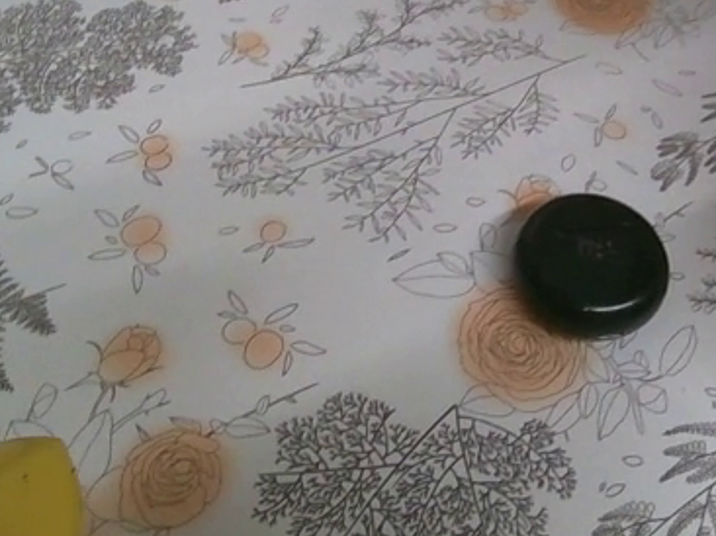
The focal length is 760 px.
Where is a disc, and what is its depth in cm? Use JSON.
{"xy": [591, 265], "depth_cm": 23.0}
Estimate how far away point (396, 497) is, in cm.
20.4
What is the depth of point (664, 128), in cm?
29.4
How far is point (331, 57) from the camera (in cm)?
30.6
